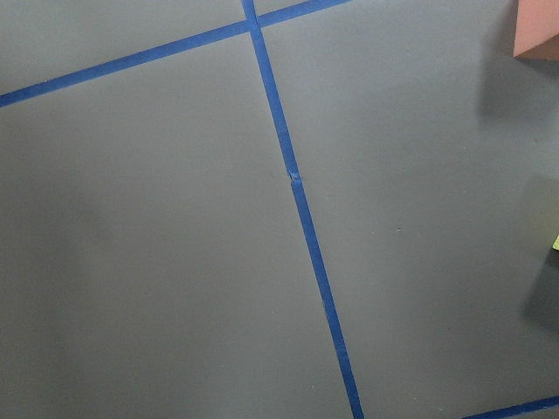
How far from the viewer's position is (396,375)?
37.6 cm

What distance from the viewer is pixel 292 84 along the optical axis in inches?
13.77

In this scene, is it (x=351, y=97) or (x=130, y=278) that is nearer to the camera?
(x=351, y=97)

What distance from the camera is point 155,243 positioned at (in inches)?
14.60

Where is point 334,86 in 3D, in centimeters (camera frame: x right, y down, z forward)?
(4.6, -10.7, 34.8)

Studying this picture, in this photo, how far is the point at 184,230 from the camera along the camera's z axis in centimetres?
36.8

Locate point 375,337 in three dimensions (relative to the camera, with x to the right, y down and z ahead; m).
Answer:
(0.087, 0.115, 0.373)

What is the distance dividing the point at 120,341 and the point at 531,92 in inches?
16.85

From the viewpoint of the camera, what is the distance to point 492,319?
0.366 metres

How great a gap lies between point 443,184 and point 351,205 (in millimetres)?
81

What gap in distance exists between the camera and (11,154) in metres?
0.367

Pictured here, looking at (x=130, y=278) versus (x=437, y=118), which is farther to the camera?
(x=130, y=278)

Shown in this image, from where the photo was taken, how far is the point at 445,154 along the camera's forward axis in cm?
35.1

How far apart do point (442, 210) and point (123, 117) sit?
292mm

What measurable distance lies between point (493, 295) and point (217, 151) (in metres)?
0.278

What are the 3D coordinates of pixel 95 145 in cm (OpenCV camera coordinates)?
(-16.4, -6.0, 36.3)

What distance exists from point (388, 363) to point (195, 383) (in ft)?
0.597

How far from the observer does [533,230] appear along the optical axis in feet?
1.165

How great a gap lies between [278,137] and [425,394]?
0.273 m

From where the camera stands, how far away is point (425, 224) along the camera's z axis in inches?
14.12
